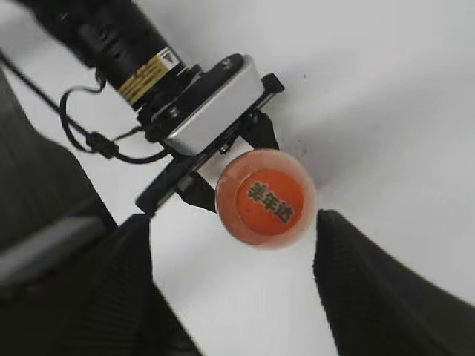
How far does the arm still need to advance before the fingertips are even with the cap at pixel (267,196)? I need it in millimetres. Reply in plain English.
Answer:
To be level with the cap at pixel (267,196), the gripper must still advance 41 mm.
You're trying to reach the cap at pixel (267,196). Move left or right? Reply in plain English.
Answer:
In this image, the cap at pixel (267,196) sits on the gripper's right.
